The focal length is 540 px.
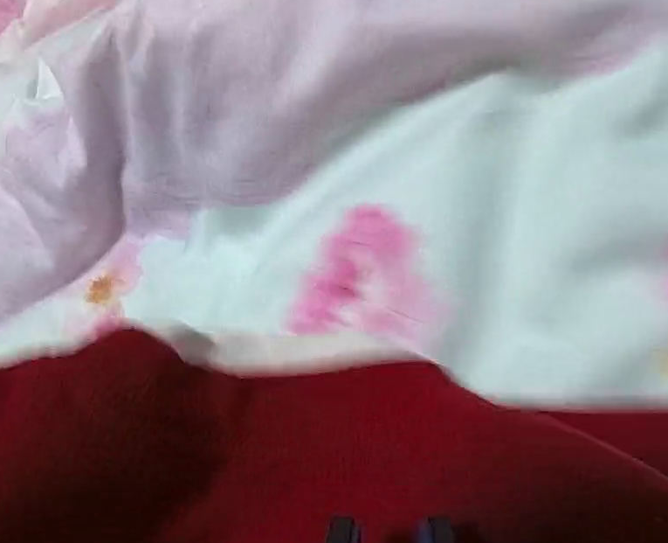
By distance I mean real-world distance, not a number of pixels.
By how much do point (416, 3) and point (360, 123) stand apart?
2.19 inches

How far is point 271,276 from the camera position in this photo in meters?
0.236

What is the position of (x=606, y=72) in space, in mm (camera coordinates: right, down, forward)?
(100, -82, 178)

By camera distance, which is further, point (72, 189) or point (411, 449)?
point (72, 189)

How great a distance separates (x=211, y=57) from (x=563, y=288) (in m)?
0.172

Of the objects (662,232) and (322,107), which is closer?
(662,232)

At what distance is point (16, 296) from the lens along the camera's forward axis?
0.319 metres

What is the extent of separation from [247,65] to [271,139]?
35 millimetres

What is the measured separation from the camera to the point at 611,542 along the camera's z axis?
0.329ft

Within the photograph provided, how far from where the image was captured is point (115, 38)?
230mm

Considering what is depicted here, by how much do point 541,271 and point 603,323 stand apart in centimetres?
2.8

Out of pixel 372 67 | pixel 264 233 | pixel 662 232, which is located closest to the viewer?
pixel 662 232

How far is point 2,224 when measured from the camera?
0.309m

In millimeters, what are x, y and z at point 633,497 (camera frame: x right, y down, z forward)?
(73, 52, 107)

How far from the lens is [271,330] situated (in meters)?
0.225

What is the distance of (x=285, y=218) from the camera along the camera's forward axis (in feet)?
0.806

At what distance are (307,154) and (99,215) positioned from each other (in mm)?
136

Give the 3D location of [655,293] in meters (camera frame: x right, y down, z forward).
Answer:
(0.110, 0.003, 0.162)

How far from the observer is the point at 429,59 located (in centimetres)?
19.3

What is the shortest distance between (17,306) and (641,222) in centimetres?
35.7

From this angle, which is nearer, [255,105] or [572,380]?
[572,380]

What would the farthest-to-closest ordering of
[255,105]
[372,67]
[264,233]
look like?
[264,233] → [255,105] → [372,67]

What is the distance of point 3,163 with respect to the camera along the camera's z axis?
29.8cm
